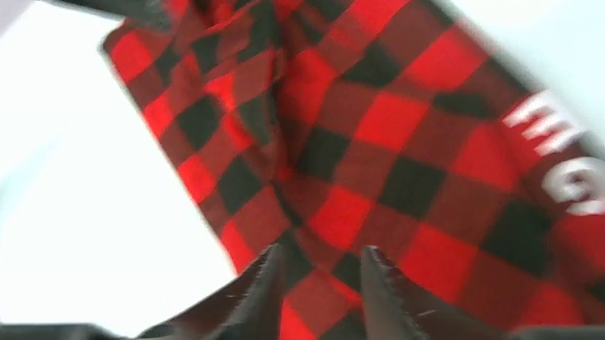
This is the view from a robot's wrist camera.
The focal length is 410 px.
1. The distance from the gripper fingertips to the cloth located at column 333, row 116 is what?
(1) 300 mm (2) 189 mm
(2) 189 mm
